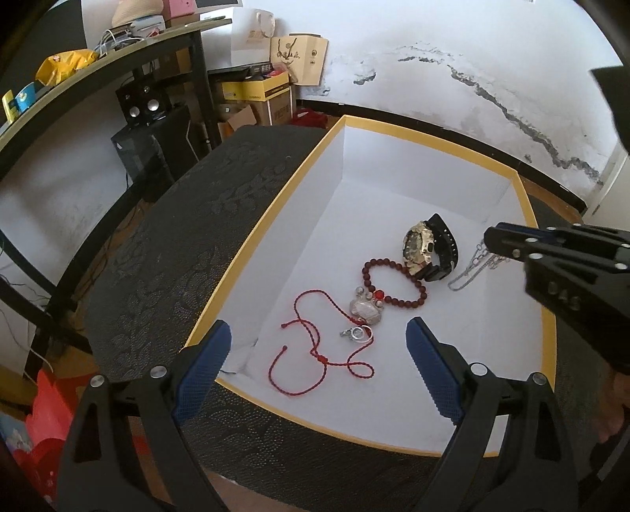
[request] What width must the gripper clear to close on the silver charm near column 366, row 308 (inches)?
[reply] The silver charm near column 366, row 308 measures 1.3in across.
[request] I'd like to know which is nearer the camera: the yellow box near column 250, row 89 or the dark dotted cloth near column 149, row 297.
[reply] Of the yellow box near column 250, row 89 and the dark dotted cloth near column 149, row 297, the shallower in depth is the dark dotted cloth.
[request] Taking depth into account, what's the distance between the yellow box near column 250, row 89 and the dark dotted cloth near column 149, row 297 (inches)?
[reply] Measured in 3D, the distance from the yellow box near column 250, row 89 to the dark dotted cloth near column 149, row 297 is 44.1in.
[request] How far off is the silver charm near column 366, row 308 from whoever took this picture (inches)?
[reply] The silver charm near column 366, row 308 sits 9.0in from the camera.
